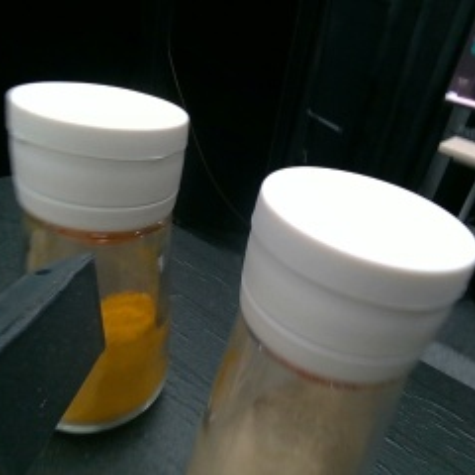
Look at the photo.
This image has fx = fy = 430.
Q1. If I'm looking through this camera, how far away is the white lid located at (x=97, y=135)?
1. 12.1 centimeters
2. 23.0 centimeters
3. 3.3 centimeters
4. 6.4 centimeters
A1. 1

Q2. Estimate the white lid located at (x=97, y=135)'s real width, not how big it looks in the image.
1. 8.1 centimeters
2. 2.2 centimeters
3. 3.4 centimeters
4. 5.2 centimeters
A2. 4

